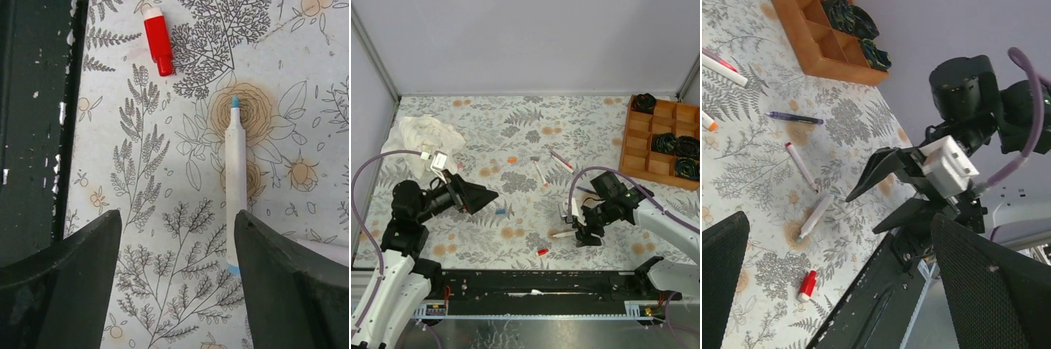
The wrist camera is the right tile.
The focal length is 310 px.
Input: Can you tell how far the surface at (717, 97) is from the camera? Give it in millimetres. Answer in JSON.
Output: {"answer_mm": 401}
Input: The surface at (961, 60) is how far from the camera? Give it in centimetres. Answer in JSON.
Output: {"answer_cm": 36.7}
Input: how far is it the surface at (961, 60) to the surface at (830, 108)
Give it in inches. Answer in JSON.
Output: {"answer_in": 11.8}
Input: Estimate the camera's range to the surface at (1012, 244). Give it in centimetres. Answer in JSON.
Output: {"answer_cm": 77.3}
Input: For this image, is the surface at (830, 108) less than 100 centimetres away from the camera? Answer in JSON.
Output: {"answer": true}
